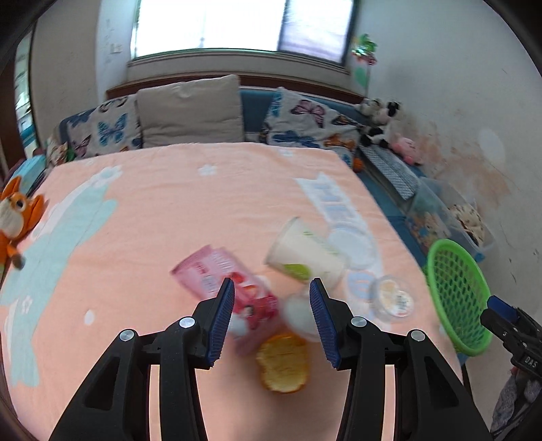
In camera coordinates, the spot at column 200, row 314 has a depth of 83 mm.
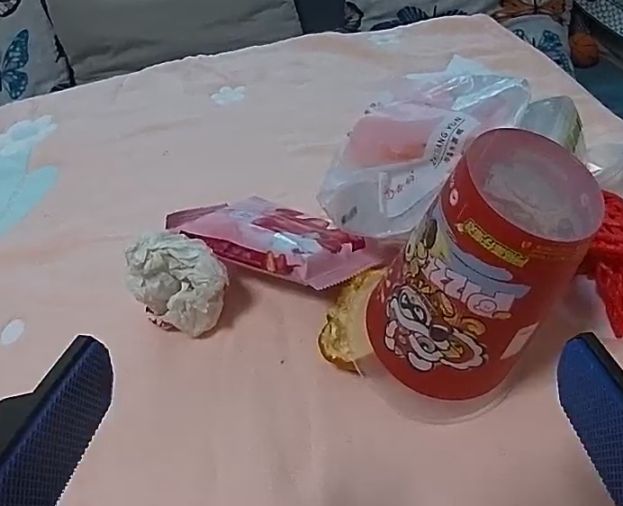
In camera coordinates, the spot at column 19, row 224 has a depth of 434 mm.
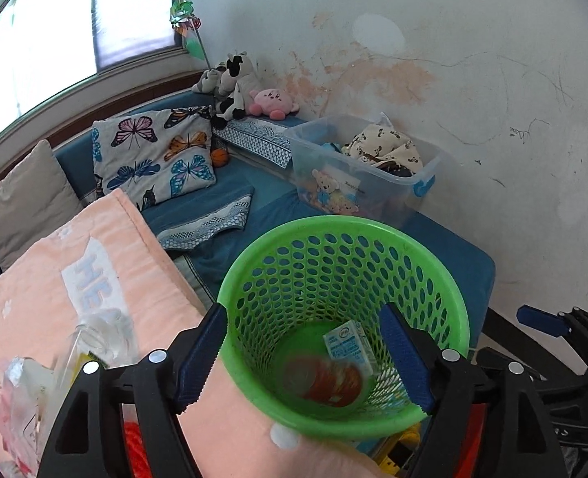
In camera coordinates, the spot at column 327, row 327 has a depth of 448 mm.
